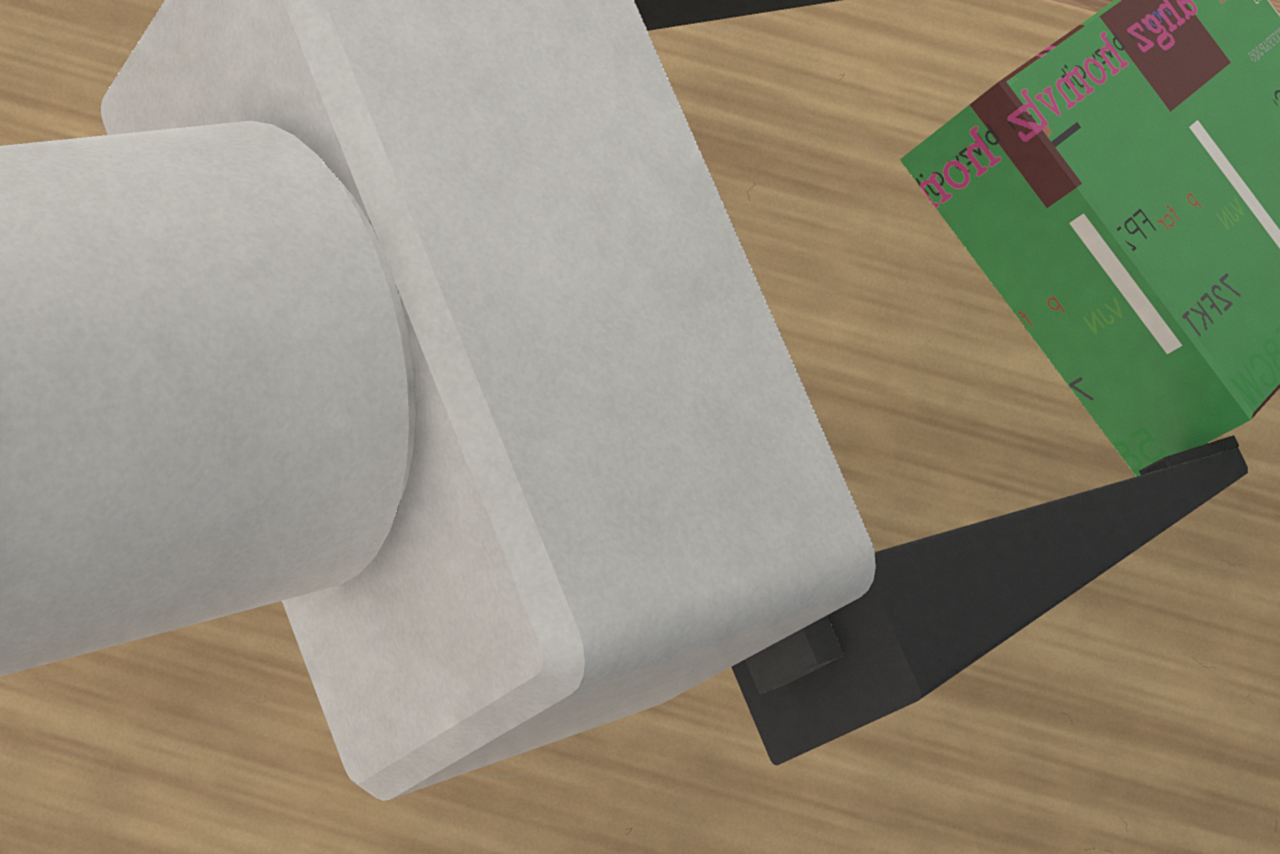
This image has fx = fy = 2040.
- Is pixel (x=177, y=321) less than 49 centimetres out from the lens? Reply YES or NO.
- YES
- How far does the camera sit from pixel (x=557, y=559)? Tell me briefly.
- Around 23.0 centimetres.
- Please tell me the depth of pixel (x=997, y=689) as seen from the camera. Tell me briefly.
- Looks like 48.4 centimetres.
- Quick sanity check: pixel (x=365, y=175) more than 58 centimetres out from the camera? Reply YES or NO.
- NO
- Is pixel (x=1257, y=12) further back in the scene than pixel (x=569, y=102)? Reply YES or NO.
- YES
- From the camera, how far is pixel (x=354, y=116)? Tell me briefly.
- 24.2 centimetres or so.
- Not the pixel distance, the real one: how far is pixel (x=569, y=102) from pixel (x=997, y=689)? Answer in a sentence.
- They're about 26.5 centimetres apart.
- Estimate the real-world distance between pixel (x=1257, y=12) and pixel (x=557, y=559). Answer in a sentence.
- I get 22.1 centimetres.
